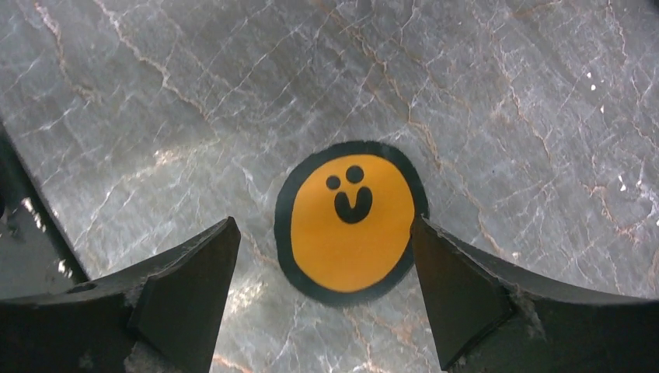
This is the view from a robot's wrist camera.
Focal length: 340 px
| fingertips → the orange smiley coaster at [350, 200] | 0.04 meters |
